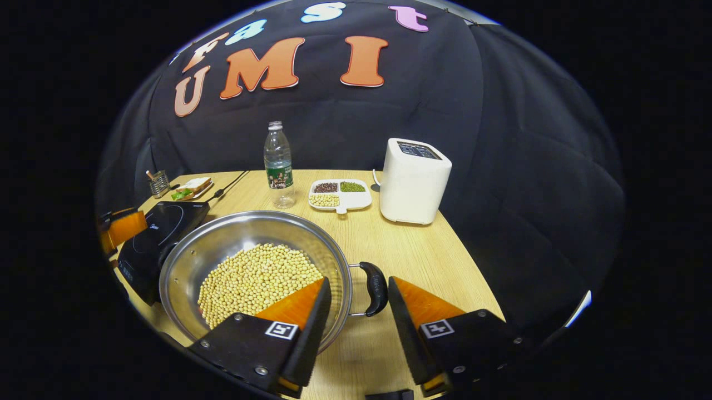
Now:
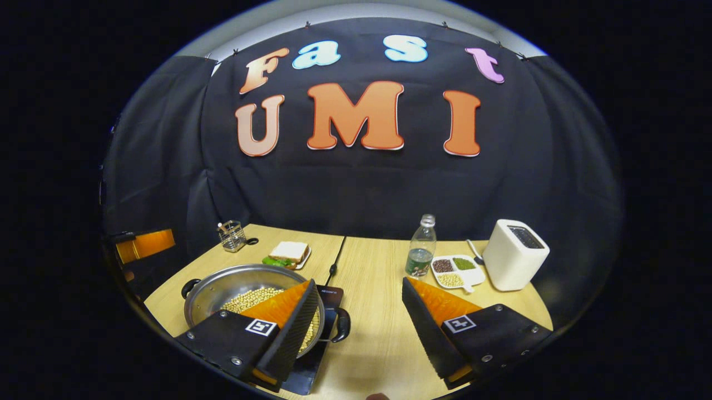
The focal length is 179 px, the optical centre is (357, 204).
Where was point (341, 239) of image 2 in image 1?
[244, 172]
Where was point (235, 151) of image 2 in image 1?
[172, 116]
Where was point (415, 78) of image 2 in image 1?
[321, 31]
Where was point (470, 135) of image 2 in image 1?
[372, 69]
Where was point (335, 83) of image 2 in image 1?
[249, 48]
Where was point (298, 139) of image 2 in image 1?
[216, 95]
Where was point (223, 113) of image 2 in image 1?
[168, 89]
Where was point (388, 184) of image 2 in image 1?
[285, 119]
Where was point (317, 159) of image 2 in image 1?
[228, 107]
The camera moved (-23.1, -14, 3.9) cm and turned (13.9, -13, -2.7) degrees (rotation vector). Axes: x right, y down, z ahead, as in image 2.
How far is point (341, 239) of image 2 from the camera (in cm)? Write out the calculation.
Match in image 1: (244, 172)
Lens distortion: too large to triangulate
Depth by eye ≈ 62.1 cm
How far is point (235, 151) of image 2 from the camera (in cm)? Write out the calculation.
Match in image 1: (172, 116)
Lens distortion: too large to triangulate
Depth by eye ≈ 63.6 cm
